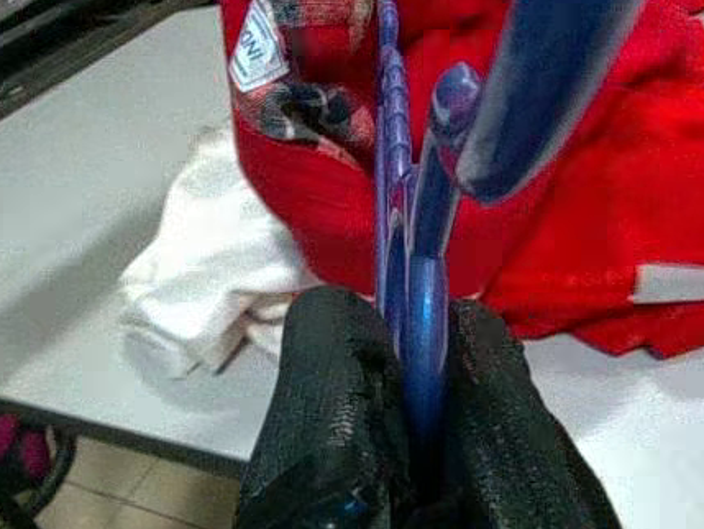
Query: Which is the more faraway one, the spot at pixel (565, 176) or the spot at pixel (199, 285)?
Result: The spot at pixel (199, 285) is more distant.
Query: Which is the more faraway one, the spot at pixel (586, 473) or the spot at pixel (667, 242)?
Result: The spot at pixel (667, 242) is more distant.
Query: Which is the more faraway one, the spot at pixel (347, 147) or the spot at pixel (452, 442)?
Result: The spot at pixel (347, 147) is more distant.
